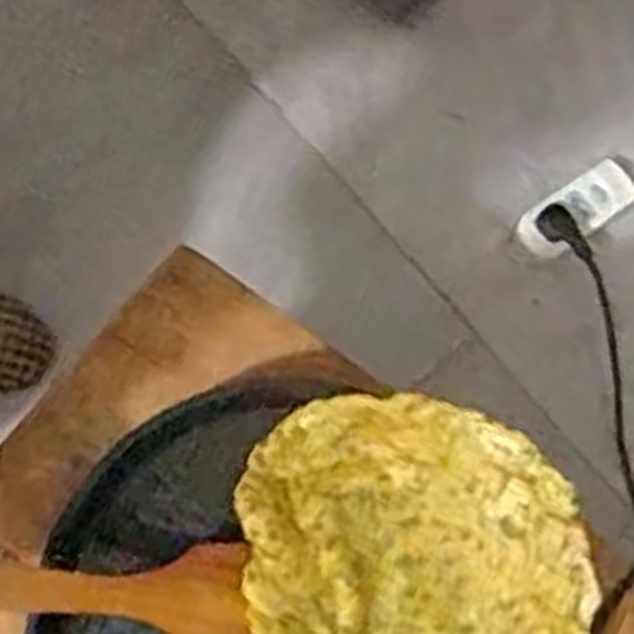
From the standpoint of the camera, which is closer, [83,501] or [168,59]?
[83,501]

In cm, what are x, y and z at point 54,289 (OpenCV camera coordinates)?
(-27.6, -3.0, 121.9)

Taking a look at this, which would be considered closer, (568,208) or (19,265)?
(568,208)

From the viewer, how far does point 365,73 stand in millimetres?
1168

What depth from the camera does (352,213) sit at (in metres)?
1.16

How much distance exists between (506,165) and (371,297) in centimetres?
18.8

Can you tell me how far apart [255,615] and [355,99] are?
638 mm

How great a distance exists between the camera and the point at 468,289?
1134mm

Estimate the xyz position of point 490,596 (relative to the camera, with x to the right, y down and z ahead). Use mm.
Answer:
(99, 158, 676)

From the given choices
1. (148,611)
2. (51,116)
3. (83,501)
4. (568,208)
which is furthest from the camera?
(51,116)

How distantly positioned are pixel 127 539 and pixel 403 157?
22.60 inches

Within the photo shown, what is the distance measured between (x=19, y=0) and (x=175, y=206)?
0.27 metres

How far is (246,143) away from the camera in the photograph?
1.18m

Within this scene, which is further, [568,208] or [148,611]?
[568,208]

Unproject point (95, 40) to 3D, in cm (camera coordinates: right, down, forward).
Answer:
(-23.2, -28.9, 118.9)

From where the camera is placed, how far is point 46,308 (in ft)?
3.97

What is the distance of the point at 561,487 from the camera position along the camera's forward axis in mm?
658

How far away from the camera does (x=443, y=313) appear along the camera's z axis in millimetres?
1141

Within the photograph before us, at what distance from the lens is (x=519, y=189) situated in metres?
1.13

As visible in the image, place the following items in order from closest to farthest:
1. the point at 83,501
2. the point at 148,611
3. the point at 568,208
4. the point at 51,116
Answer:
the point at 148,611, the point at 83,501, the point at 568,208, the point at 51,116

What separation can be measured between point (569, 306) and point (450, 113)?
22.9cm

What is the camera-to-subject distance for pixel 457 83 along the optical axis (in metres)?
1.18

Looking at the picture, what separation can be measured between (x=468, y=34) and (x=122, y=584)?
771 millimetres
